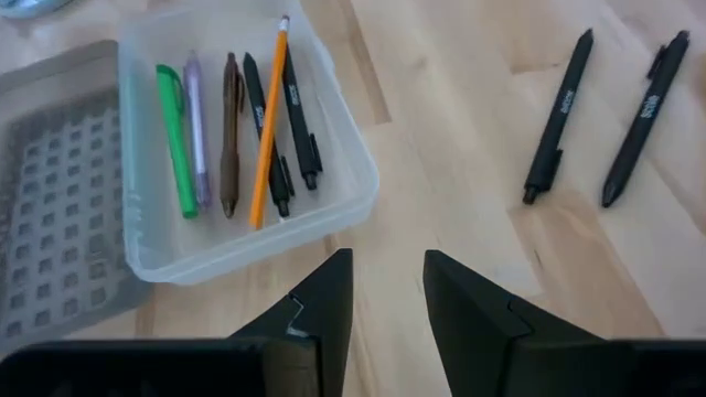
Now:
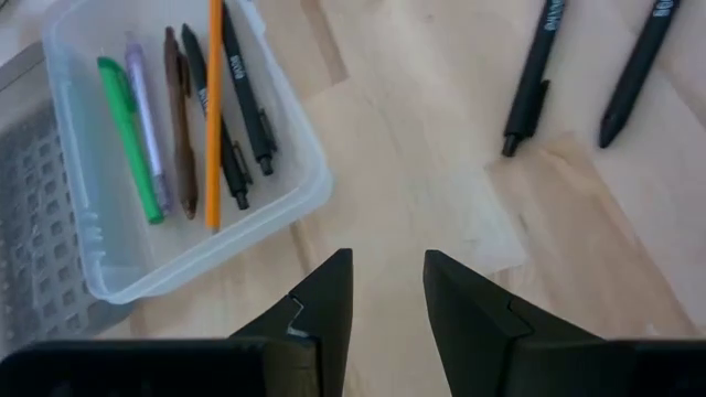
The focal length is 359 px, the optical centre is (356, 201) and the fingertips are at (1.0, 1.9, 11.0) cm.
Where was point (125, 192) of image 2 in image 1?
[166, 184]
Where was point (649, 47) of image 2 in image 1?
[638, 139]
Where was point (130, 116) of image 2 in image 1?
[180, 117]
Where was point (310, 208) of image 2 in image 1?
[349, 224]
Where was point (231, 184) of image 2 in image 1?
[274, 192]
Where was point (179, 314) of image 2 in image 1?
[193, 310]
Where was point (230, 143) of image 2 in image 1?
[277, 157]
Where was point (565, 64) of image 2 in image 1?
[574, 139]
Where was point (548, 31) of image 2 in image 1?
[563, 113]
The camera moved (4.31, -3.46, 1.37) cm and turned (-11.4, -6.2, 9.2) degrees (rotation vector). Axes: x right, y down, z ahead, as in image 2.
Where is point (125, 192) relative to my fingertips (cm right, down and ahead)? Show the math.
Match in image 1: (166, 184)
Lens distortion: small
Without the rotation = (166, 184) rotated by (11.4, 6.2, -9.2) degrees = (204, 141)
Disparity in x = 204 − 125 = 79 px
Pixels from centre = 204 − 356 = -152 px
Depth = (focal length × move right − pixels from centre × move ahead) ÷ disparity = (359 × 4.31 − (-152) × 1.37) ÷ 79 = (1547.29 − (-208.24)) ÷ 79 = 1755.53 ÷ 79 = 22.2 cm
Right of the camera ≈ -14.4 cm
Down from the camera ≈ -0.6 cm
Offset = (right, down, depth) − fingertips = (-14.4, -0.6, 22.2) − (1.0, 1.9, 11.0) = (-15.4, -2.5, 11.2) cm
Between the fingers? no
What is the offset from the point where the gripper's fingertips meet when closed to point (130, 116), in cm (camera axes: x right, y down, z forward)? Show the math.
Match in image 1: (180, 117)
Lens distortion: small
Without the rotation = (180, 117) rotated by (11.4, 6.2, -9.2) degrees = (200, 71)
Disparity in x = 200 − 130 = 70 px
Pixels from centre = 200 − 356 = -156 px
Depth = (focal length × move right − pixels from centre × move ahead) ÷ disparity = (359 × 4.31 − (-156) × 1.37) ÷ 70 = (1547.29 − (-213.72)) ÷ 70 = 1761.01 ÷ 70 = 25.2 cm
Right of the camera ≈ -16.1 cm
Down from the camera ≈ -6.0 cm
Offset = (right, down, depth) − fingertips = (-16.1, -6.0, 25.2) − (1.0, 1.9, 11.0) = (-17.1, -7.9, 14.2) cm
Between the fingers? no
